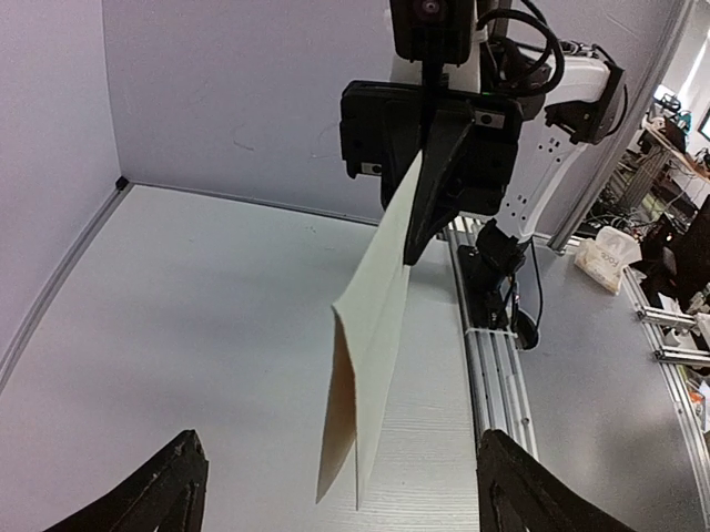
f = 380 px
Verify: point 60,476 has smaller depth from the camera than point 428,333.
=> Yes
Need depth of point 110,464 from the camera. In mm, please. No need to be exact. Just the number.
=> 367
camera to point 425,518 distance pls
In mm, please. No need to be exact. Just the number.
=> 397
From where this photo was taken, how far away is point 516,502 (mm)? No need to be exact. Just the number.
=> 69
